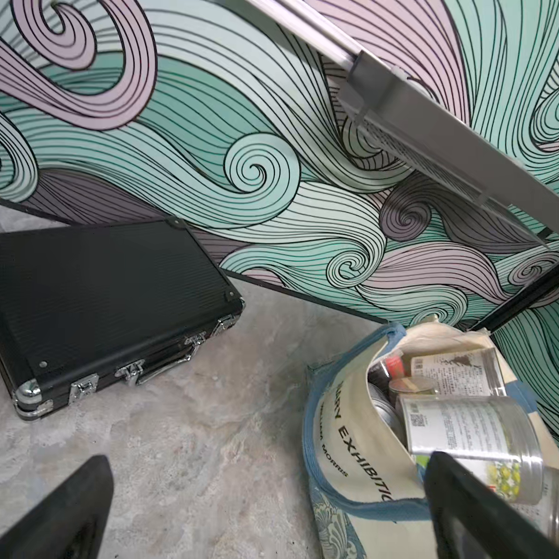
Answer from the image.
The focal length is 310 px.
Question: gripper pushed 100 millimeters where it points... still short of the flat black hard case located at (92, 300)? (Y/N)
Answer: Y.

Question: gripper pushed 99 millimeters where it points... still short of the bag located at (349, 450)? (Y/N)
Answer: Y.

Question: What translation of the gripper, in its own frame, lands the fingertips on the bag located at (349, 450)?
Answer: You'd move 78 millimeters right, 179 millimeters down and 138 millimeters forward.

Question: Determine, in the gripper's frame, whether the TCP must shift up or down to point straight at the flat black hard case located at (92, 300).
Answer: It's down in the gripper's frame.

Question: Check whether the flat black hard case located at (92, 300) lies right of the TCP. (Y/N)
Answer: N.

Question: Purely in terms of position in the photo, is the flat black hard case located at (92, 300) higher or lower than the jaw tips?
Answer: The flat black hard case located at (92, 300) is higher in the photo.

